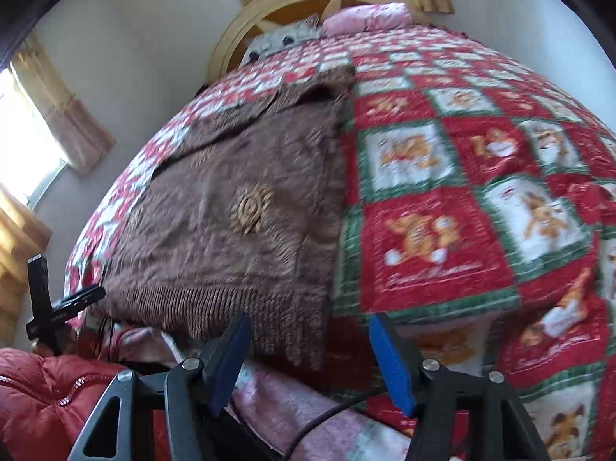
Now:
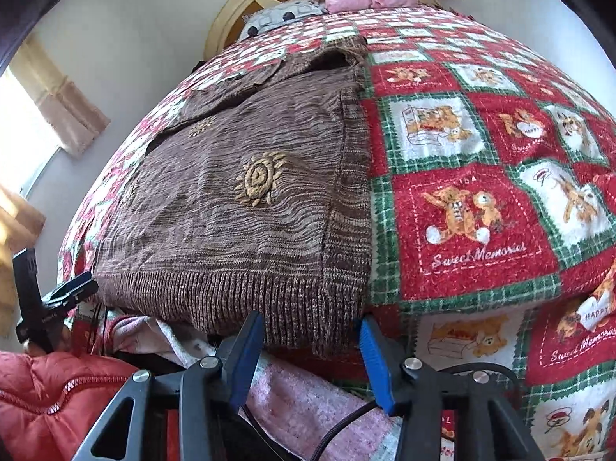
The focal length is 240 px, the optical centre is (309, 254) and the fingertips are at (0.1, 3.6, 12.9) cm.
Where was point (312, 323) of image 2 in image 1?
[285, 331]
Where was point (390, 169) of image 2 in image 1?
[362, 198]
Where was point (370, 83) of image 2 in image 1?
[351, 117]
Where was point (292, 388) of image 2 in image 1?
[275, 390]
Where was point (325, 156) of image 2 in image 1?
[305, 189]
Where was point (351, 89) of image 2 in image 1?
[332, 124]
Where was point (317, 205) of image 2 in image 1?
[294, 232]
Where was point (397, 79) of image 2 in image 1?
[377, 110]
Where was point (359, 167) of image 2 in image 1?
[334, 198]
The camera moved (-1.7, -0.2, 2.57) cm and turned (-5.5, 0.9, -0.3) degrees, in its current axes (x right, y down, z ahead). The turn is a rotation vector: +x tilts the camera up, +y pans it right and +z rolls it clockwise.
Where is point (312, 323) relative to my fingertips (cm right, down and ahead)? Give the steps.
Match in image 1: (285, 331)
Lens distortion: small
Without the rotation = (285, 331) rotated by (5.5, -0.9, 0.3) degrees = (282, 306)
Disparity in x = 282 − 312 = -30 px
Pixels from centre = 282 − 309 = -27 px
Depth = (focal length × move right − pixels from centre × move ahead) ÷ disparity = (240 × (-1.7) − (-27) × 2.57) ÷ (-30) = (-408 − (-69.39)) ÷ (-30) = -338.61 ÷ (-30) = 11.3 cm
Right of the camera ≈ 0.1 cm
Down from the camera ≈ 3.4 cm
Offset = (right, down, depth) − fingertips = (0.1, 3.4, 11.3) − (0.1, 3.6, 12.9) = (0.0, -0.2, -1.6) cm
Between the fingers? yes
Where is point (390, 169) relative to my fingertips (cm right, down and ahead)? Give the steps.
Match in image 1: (362, 198)
Lens distortion: too large to triangulate
Depth ≈ 15.0 cm
Right of the camera ≈ 5.6 cm
Down from the camera ≈ -5.9 cm
Offset = (right, down, depth) − fingertips = (5.6, -5.9, 15.0) − (0.1, 3.6, 12.9) = (5.5, -9.5, 2.1) cm
Between the fingers? no
